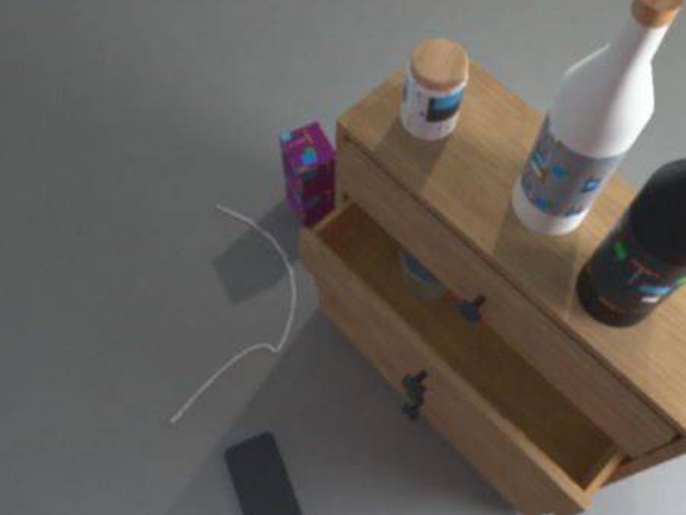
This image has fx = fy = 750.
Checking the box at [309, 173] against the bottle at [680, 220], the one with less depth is the bottle.
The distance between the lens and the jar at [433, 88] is 28.1in.
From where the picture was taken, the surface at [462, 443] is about 42.1in away.
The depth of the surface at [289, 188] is 48.7in.
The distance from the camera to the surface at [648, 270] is 23.5in.
